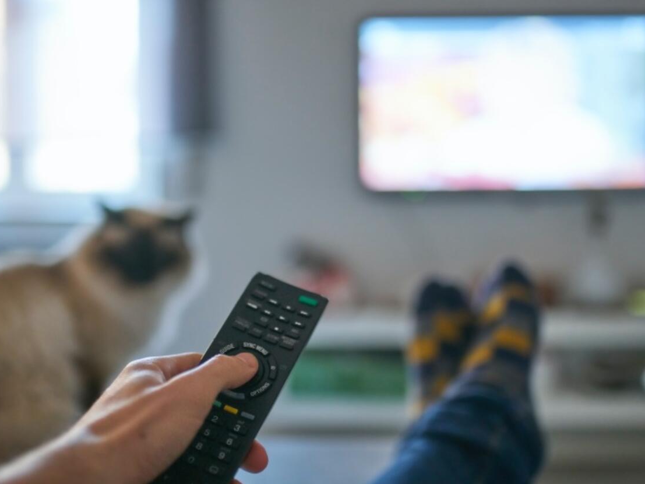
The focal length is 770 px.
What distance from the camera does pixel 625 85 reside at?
232 cm

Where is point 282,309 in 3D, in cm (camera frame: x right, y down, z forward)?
(-3, 5, 61)

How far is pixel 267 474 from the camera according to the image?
46.9 inches

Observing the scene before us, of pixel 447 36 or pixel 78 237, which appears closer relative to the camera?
pixel 78 237

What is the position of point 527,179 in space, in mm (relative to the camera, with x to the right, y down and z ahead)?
(622, -188, 2354)

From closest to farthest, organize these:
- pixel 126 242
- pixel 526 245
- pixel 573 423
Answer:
pixel 126 242 → pixel 573 423 → pixel 526 245

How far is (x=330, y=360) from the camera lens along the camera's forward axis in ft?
7.21

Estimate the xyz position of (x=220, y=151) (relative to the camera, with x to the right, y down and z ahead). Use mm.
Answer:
(-329, -291, 2494)

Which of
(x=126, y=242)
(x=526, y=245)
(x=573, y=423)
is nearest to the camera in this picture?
(x=126, y=242)

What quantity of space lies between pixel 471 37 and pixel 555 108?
1.09 ft

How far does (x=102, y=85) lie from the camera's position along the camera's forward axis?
8.19 ft

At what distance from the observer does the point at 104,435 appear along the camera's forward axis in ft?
1.53

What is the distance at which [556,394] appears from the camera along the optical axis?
6.94 ft

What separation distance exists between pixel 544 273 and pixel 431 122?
1.93 ft

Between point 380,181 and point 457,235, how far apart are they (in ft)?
1.03

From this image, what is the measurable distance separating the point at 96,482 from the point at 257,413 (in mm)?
134

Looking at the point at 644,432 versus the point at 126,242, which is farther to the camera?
the point at 644,432

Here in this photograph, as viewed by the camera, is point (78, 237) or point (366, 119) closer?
point (78, 237)

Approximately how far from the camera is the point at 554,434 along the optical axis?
7.53 ft

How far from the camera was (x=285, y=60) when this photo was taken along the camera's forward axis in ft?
8.08

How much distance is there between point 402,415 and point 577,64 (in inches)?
45.5

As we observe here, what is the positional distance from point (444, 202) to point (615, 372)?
0.71m

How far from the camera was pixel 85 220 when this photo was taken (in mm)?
2574
